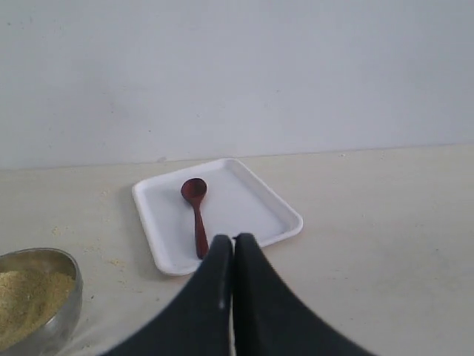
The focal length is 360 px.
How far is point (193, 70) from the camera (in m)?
0.633
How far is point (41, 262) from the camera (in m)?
0.391
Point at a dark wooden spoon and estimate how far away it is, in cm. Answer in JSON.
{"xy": [193, 189], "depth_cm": 58.0}
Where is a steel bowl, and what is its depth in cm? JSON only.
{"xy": [48, 339], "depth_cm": 30.1}
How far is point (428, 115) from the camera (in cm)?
64.3
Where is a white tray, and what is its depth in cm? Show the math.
Pixel: (239, 204)
Edge pixels: (146, 233), (272, 191)
Size in the image = sqrt((272 - 146)**2 + (233 - 191)**2) = 133 px
Physical size ~ 19.4 cm
Distance = focal length * physical size / size in the image = 360 * 19.4 / 133 = 52.5 cm
